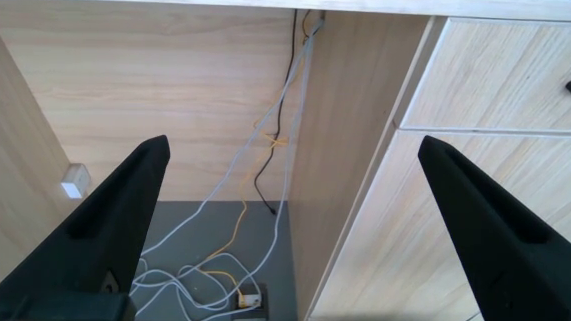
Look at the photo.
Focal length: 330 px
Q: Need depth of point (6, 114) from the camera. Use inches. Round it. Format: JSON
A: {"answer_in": 30}
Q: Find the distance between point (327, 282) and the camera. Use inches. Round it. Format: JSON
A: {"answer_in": 27}
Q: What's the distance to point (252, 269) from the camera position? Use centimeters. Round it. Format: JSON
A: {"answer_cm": 107}
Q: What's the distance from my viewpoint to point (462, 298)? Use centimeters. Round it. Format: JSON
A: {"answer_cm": 80}
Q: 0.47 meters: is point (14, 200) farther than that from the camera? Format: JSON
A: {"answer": true}
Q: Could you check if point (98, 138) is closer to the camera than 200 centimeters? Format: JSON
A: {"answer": true}
